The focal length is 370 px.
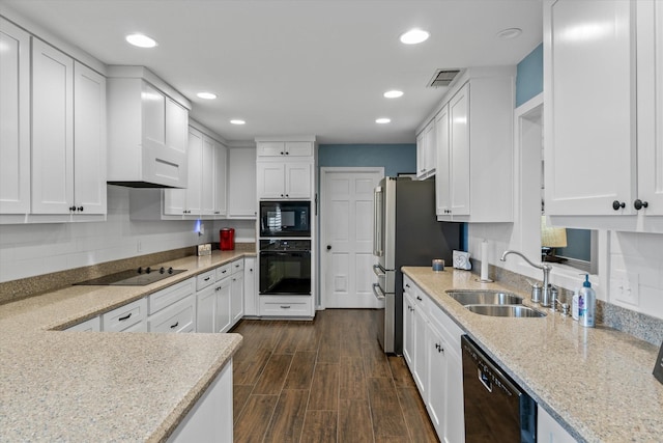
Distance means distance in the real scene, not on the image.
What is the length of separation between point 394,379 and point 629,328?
79.0 inches

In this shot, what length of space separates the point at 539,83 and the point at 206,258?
12.1 feet

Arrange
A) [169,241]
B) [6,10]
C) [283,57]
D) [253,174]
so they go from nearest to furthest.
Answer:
[6,10] < [283,57] < [169,241] < [253,174]

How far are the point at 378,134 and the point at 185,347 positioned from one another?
3.91m

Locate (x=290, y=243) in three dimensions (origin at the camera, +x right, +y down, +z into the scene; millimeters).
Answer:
(-548, 291, 4898)

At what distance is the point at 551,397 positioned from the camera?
1.02m

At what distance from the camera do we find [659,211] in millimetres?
960

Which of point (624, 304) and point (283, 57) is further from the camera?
point (283, 57)

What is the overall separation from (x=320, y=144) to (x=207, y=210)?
193 centimetres

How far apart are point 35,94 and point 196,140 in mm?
2244

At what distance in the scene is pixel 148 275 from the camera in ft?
10.0

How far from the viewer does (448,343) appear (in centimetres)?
205

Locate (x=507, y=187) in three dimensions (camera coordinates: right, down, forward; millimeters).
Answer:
(1254, -244, 2613)

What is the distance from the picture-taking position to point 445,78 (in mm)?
2854

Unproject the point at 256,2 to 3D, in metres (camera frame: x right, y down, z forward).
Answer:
(-0.38, -1.09, 1.83)

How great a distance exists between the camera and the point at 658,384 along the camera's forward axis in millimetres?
1095

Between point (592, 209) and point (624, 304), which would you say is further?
point (624, 304)

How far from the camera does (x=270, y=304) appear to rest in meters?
4.91

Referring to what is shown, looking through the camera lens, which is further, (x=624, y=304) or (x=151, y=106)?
(x=151, y=106)

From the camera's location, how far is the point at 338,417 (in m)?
2.57

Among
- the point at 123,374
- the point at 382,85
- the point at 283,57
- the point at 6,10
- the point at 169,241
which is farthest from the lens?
the point at 169,241

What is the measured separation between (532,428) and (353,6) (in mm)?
1952

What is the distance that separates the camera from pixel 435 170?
3.70 metres
